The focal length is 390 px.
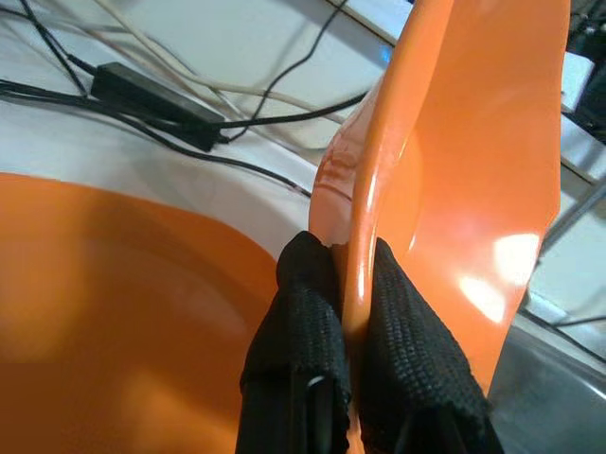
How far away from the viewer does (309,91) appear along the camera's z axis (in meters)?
0.44

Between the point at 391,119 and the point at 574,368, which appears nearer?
the point at 391,119

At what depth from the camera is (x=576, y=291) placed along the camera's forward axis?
0.58 m

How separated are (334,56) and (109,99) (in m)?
0.24

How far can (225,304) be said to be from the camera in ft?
0.70

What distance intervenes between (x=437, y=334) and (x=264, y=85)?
0.43 meters

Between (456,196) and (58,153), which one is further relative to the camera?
(58,153)

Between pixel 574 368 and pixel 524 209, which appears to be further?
pixel 574 368

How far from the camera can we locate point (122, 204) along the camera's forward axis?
20.5 centimetres

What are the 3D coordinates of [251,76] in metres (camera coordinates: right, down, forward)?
(-0.063, -0.177, 0.436)

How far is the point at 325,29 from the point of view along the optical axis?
42.0cm

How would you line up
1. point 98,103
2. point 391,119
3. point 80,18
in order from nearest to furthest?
point 391,119 → point 98,103 → point 80,18

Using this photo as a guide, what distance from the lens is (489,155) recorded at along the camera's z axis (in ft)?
0.70

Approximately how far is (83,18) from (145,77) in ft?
0.27

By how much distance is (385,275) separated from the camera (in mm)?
69

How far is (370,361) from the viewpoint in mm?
61

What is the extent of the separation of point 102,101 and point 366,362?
371mm

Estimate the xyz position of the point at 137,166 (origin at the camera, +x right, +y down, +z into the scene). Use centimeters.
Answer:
(-14.0, -5.3, 31.5)

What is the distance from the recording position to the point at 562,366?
499mm

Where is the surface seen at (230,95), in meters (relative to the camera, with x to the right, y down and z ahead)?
(-0.087, -0.156, 0.437)

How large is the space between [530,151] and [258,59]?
12.62 inches

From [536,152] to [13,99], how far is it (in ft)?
1.20

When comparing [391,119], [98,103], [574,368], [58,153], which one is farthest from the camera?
[574,368]
